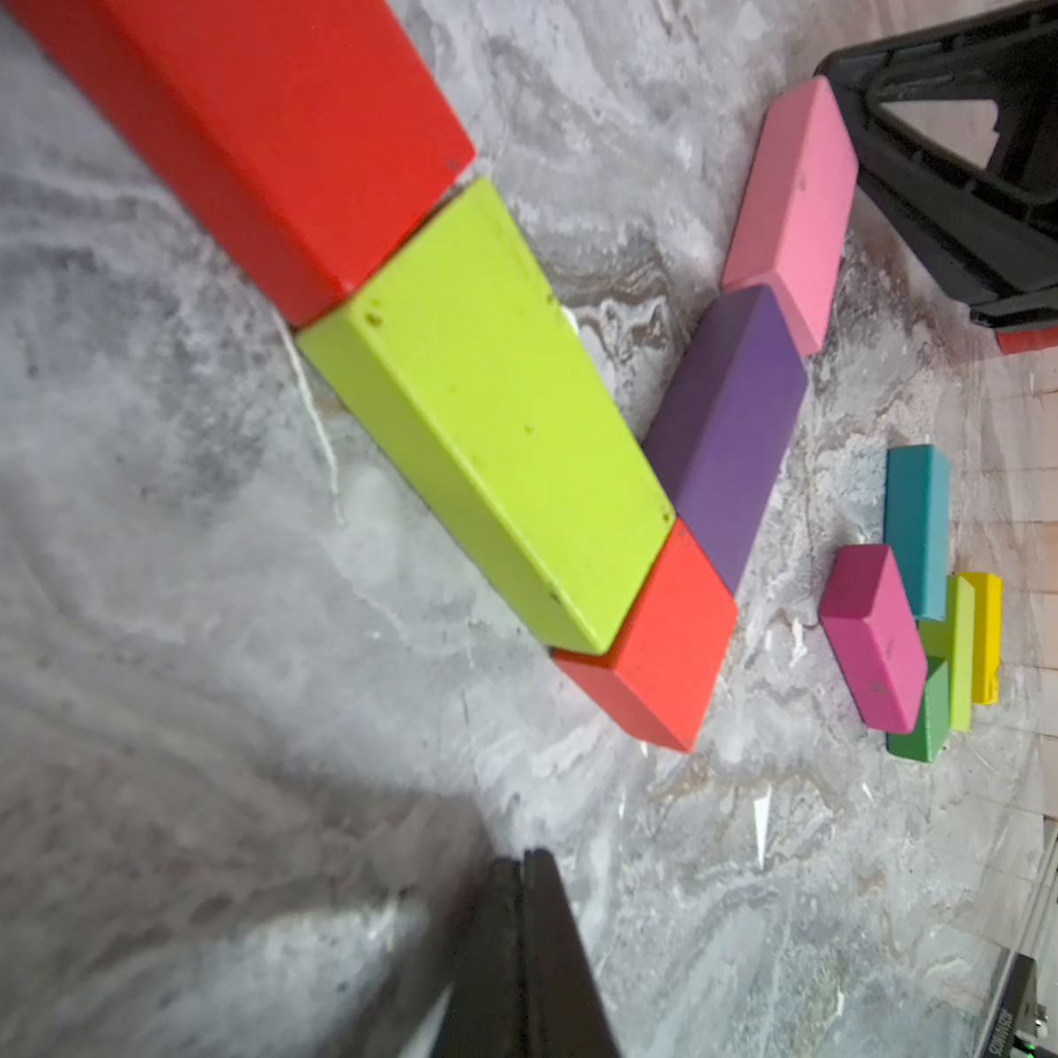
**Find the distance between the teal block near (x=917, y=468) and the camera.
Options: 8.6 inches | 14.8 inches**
8.6 inches

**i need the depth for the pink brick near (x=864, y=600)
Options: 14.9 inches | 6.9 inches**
6.9 inches

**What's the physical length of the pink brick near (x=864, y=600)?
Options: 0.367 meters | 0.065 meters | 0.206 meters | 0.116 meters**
0.065 meters

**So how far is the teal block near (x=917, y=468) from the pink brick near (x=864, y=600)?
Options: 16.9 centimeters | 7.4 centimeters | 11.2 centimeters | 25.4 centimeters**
7.4 centimeters

